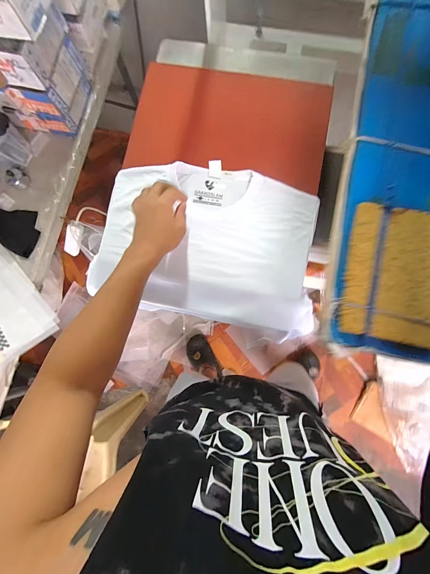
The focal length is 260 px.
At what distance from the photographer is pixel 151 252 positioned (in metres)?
0.382

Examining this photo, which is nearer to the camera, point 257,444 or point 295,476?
point 295,476

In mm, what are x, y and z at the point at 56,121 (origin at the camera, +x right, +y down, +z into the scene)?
(-414, -431, 688)

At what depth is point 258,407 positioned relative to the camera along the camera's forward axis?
36.8 centimetres

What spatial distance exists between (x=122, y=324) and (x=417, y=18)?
2.161ft

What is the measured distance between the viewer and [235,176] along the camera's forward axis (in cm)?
52.5

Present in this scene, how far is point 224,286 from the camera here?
51.0 cm

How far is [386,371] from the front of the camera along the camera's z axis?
130.0 centimetres

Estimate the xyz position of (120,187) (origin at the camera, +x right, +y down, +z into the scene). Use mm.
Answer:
(-193, -205, 539)

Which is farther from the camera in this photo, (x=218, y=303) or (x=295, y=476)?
(x=218, y=303)

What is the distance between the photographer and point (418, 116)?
0.414 metres

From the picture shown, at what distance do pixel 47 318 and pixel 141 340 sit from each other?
30.70 inches

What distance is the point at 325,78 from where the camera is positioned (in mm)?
584

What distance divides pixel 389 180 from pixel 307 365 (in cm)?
105.0

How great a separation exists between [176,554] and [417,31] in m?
0.708

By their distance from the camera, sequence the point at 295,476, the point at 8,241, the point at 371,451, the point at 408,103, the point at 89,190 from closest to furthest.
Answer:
the point at 295,476
the point at 408,103
the point at 8,241
the point at 371,451
the point at 89,190

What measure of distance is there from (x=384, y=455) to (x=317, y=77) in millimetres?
1538

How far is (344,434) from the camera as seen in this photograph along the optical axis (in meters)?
1.290

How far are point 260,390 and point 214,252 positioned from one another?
25.9 centimetres

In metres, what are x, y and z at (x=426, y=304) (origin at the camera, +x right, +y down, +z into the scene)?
(0.276, 0.022, 0.344)

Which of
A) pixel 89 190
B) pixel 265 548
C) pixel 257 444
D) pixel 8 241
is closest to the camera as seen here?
pixel 265 548

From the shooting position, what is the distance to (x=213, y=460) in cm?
24.0

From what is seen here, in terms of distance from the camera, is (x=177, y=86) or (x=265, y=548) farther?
(x=177, y=86)
